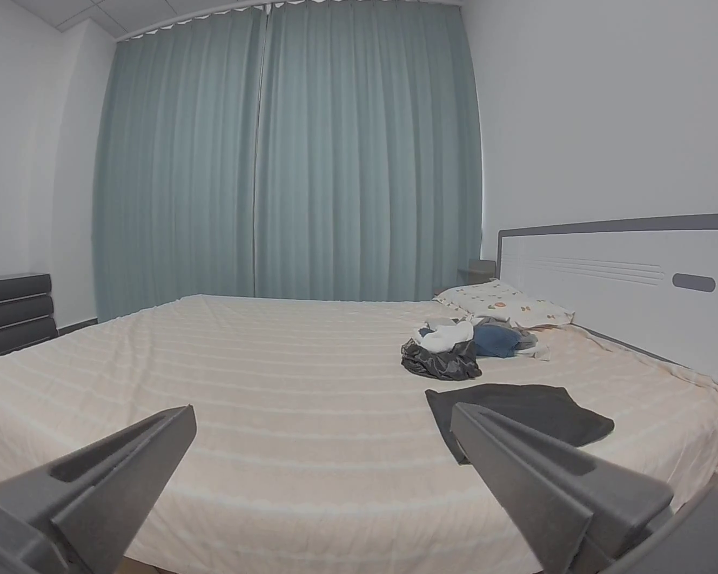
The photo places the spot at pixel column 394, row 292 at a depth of 206cm.
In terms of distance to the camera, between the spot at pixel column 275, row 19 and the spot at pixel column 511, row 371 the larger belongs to the spot at pixel column 275, row 19.
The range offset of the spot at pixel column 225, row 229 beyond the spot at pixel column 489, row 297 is 53cm.
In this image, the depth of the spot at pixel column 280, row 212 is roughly 193cm.
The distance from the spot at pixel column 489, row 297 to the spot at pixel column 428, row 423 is 104cm.
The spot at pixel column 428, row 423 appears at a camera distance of 51cm.
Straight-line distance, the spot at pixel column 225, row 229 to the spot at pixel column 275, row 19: 187cm.
